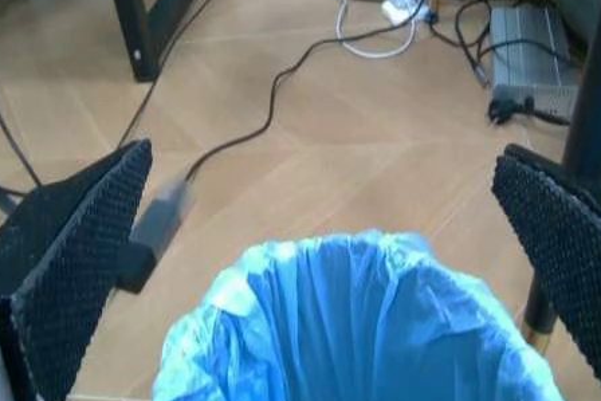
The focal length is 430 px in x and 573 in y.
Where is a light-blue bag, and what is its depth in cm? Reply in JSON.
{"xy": [342, 337], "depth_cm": 35.6}
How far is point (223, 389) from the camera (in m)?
0.309
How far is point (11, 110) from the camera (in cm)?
105.5
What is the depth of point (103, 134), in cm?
92.7
